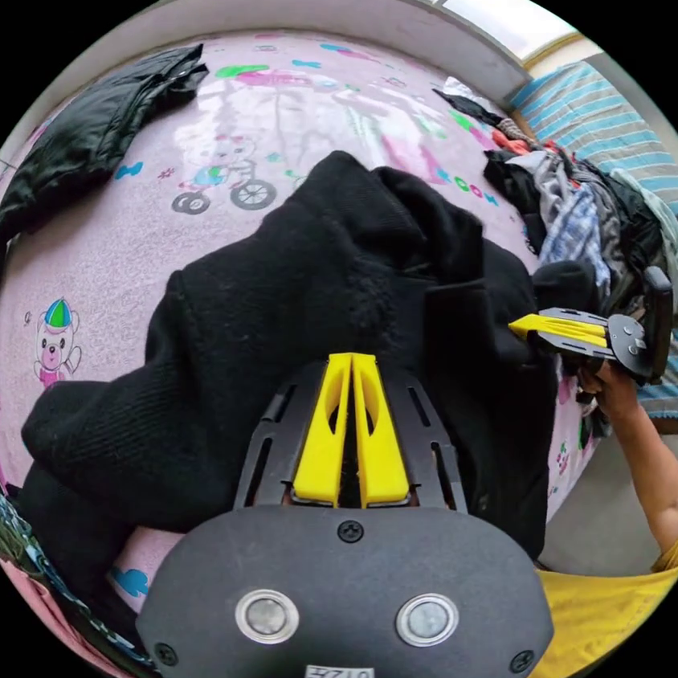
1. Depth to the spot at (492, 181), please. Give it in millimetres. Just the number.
418
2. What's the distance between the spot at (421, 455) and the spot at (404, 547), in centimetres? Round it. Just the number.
3
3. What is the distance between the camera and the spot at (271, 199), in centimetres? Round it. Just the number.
25
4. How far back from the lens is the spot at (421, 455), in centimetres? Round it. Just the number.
7
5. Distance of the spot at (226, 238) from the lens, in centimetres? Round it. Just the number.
23
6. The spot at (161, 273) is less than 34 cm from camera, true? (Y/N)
Y
